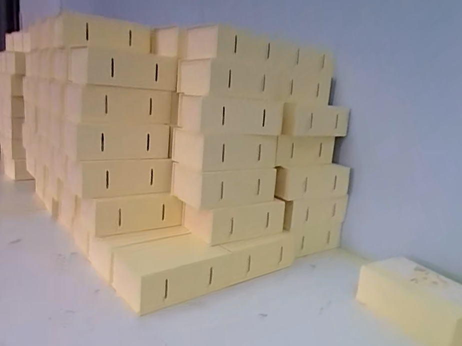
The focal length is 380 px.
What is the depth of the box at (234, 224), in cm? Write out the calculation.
Opposite edges: (184, 226), (284, 219)
Real size ≈ 18.6 cm
Size in the image = sqrt((284 - 184)^2 + (226 - 219)^2) = 100 px
Depth = focal length * real size / size in the image = 380 * 18.6 / 100 = 70.7 cm
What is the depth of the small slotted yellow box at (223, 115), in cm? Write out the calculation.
Opposite edges: (178, 113), (283, 119)
Real size ≈ 19.1 cm
Size in the image = sqrt((283 - 178)^2 + (119 - 113)^2) = 105 px
Depth = focal length * real size / size in the image = 380 * 19.1 / 105 = 69.1 cm
